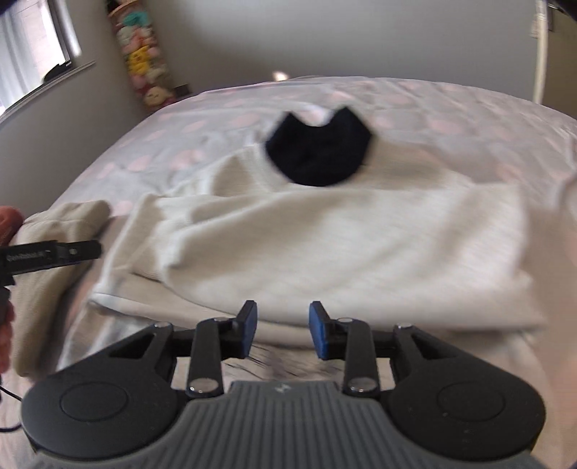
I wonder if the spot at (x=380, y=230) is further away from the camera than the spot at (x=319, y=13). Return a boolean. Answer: False
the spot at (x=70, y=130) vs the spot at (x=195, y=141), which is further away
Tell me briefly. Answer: The spot at (x=70, y=130), by depth.
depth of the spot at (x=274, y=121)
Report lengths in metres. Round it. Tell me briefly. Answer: It's roughly 0.53m from the lens.
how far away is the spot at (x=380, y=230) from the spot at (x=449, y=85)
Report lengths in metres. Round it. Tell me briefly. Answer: 0.76m
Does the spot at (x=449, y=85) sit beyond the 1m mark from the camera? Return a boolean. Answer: False
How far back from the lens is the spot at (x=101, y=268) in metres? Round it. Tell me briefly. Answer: Roughly 0.33m.
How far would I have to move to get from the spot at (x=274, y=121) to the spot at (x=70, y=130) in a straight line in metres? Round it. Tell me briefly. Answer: Approximately 1.43m.
